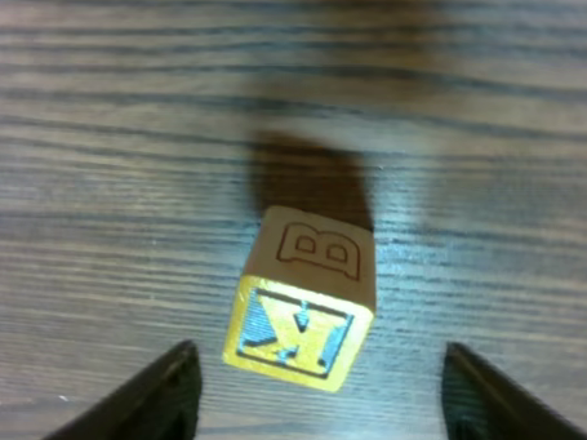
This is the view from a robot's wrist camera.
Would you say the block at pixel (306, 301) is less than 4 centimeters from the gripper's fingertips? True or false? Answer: True
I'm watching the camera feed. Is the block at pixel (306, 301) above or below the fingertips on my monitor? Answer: Above
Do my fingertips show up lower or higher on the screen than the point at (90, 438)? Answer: Higher
